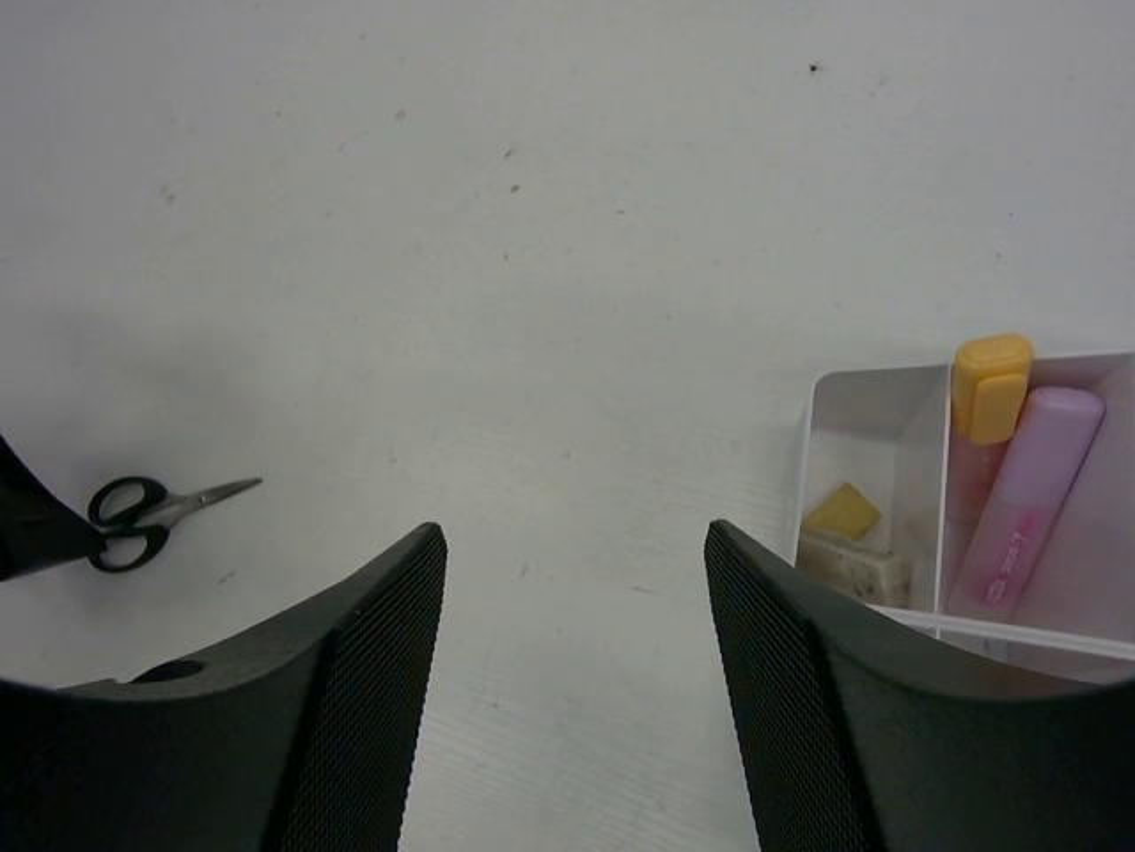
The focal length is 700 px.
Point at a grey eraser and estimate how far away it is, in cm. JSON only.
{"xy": [855, 568], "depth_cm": 27.9}
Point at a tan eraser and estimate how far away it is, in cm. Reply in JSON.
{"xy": [845, 513], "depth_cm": 32.1}
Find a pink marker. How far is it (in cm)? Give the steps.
Location: (1029, 497)
Edge pixels: (991, 490), (1057, 516)
Size in pixels = sqrt((1057 - 991)**2 + (516 - 490)**2) = 71 px
Actual size ~ 2.5 cm
Distance = focal length * actual size / size in pixels = 700 * 2.5 / 71 = 24.6 cm
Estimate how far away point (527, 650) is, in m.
0.35
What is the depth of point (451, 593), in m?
0.37
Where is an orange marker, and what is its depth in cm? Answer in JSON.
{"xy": [990, 382], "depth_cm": 23.0}
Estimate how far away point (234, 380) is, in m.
0.44
